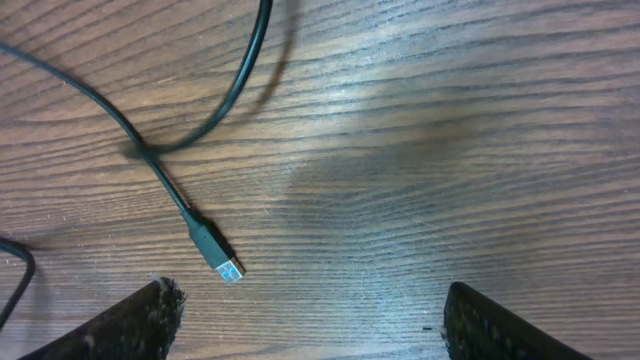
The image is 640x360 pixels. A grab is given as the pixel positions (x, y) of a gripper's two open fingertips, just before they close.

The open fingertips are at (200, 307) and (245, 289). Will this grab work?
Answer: No

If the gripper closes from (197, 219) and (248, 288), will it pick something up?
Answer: No

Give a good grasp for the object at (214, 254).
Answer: [[192, 256], [235, 228]]

